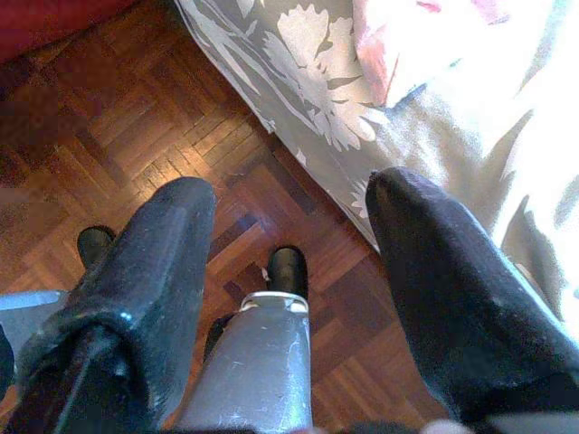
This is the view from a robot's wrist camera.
Point (x=326, y=33) sits 23.5cm from the camera.
The depth of point (x=95, y=129) is 65.2cm.
Between point (x=308, y=287) and point (x=95, y=129), the distance is 48.4cm.
The estimated depth of point (x=171, y=123) from the camera is 65.2cm.
From the viewpoint of this photo, point (x=273, y=174) is 65.9cm away.
Looking at point (x=451, y=410) and point (x=476, y=135), what sits nearer the lens is point (x=451, y=410).
Relative to the camera, point (x=308, y=287) sits at a depth of 67.4cm.
